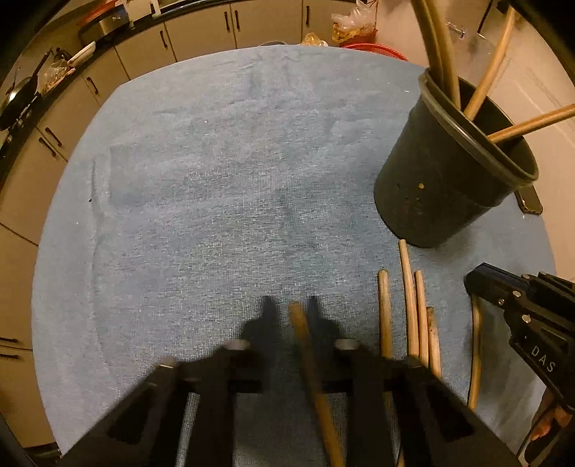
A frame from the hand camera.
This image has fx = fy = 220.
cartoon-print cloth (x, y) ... Not in the image
blue cloth pixel ... (215, 179)
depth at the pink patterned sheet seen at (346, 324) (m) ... No pink patterned sheet visible
point (182, 273) observed depth (m) ... 0.126
